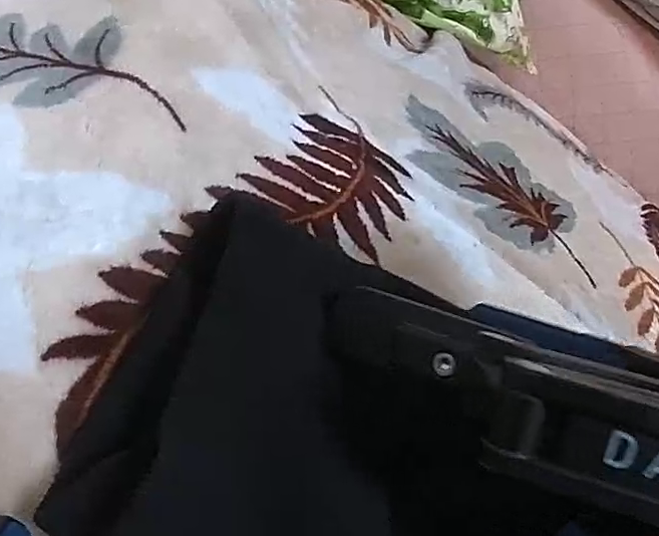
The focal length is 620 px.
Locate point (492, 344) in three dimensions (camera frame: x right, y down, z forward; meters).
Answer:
(0.034, 0.015, 0.125)

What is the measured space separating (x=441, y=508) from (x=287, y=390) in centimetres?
4.5

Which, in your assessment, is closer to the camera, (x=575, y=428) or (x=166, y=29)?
(x=575, y=428)

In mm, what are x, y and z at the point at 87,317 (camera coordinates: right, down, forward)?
(-56, 11, 135)

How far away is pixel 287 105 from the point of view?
0.26 metres

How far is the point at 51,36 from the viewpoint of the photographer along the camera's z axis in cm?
19.6

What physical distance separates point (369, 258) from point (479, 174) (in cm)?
15.9

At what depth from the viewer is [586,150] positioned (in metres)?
0.59

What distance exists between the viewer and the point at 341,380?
0.14 m

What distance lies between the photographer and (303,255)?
6.30 inches

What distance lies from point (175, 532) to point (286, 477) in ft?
0.09

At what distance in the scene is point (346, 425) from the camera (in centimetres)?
13.6

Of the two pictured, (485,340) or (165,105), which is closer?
(485,340)

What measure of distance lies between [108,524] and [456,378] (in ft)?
0.25

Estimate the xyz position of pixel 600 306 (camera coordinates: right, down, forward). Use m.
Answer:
(0.160, 0.019, 0.340)

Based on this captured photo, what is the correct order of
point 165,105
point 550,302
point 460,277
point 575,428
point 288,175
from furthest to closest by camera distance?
point 550,302 > point 460,277 > point 288,175 > point 165,105 > point 575,428

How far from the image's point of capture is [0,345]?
118mm

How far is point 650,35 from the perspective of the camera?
0.59 meters

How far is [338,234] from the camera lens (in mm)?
226

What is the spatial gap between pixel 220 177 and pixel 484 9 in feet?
1.32

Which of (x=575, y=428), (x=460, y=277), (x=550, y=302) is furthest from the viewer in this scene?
(x=550, y=302)

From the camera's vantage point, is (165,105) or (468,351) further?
(165,105)

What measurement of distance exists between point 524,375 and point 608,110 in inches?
24.47
